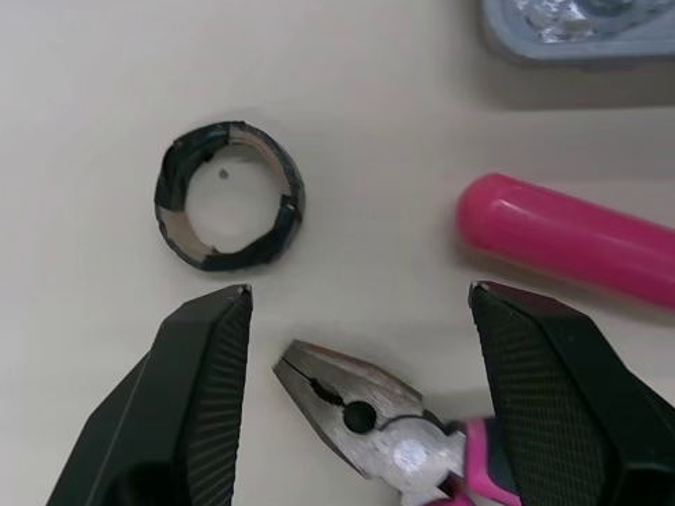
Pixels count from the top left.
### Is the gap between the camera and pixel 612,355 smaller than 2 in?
No

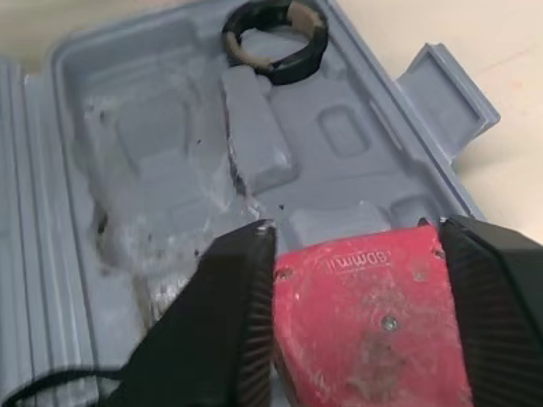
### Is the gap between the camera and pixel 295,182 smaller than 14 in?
Yes

